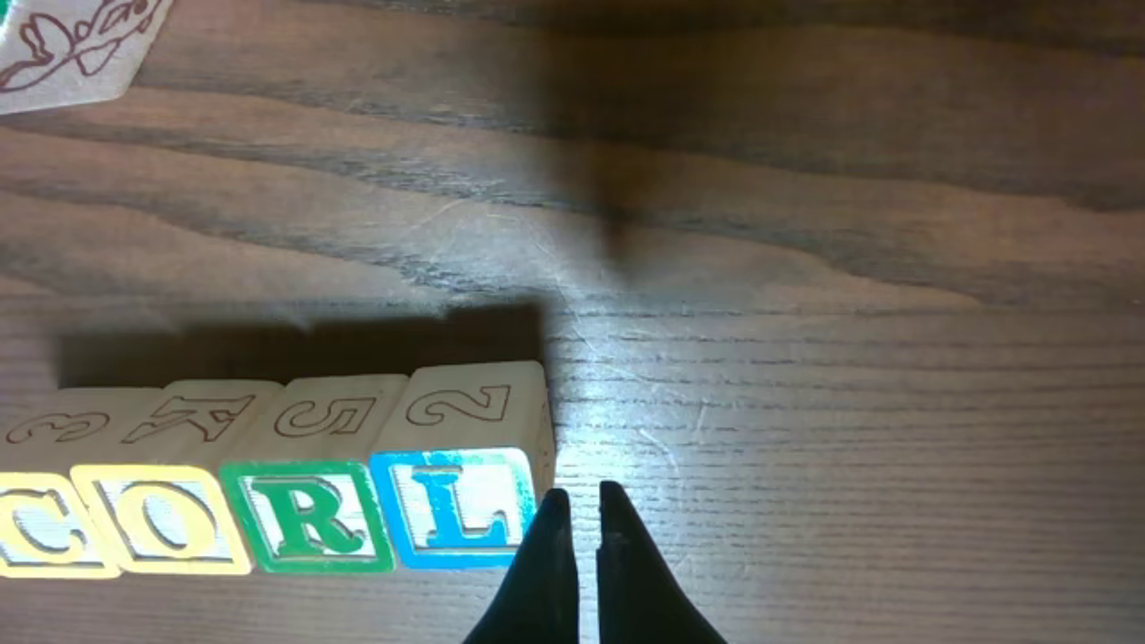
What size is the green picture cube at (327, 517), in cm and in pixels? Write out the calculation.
Real span ≈ 2.9 cm
Edge pixels: (238, 517), (380, 517)
Apparent span = 380 − 238 = 142 px
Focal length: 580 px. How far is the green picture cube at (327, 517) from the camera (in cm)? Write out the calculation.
Distance from the camera = focal length × real span / apparent span = 580 × 2.9 / 142 = 11.8 cm
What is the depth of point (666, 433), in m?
0.136
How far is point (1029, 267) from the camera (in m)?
0.114
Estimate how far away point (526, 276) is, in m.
0.121
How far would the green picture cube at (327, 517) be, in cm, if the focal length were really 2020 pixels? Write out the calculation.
Distance from the camera = focal length × real span / apparent span = 2020 × 2.9 / 142 = 41.3 cm
